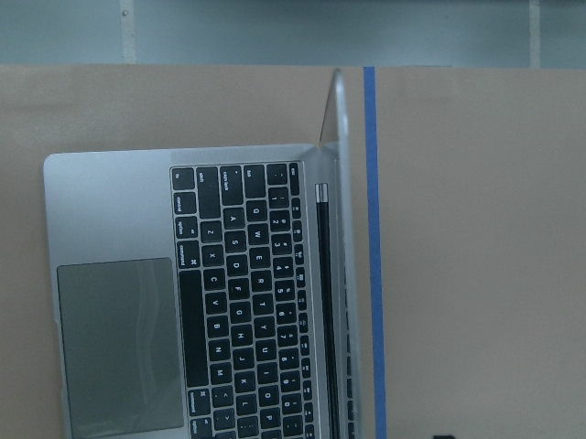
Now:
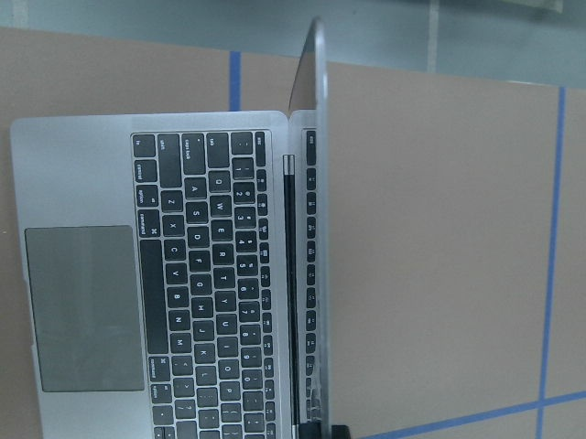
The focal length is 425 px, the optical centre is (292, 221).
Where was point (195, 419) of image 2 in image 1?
out of view
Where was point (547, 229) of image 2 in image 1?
out of view
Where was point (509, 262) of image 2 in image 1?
out of view
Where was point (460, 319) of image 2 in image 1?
out of view
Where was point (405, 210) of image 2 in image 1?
[558, 226]
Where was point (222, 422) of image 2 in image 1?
out of view
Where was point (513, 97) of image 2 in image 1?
out of view
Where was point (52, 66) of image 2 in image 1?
[191, 94]
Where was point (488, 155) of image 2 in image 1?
out of view
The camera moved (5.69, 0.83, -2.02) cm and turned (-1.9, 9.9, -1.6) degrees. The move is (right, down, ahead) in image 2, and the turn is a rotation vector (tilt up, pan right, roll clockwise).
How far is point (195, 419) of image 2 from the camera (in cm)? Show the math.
Same point in image 1: out of view, so can't triangulate
Depth by eye ≈ 36.2 cm
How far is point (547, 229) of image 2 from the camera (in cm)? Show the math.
Same point in image 1: out of view, so can't triangulate
Depth by eye ≈ 52.1 cm
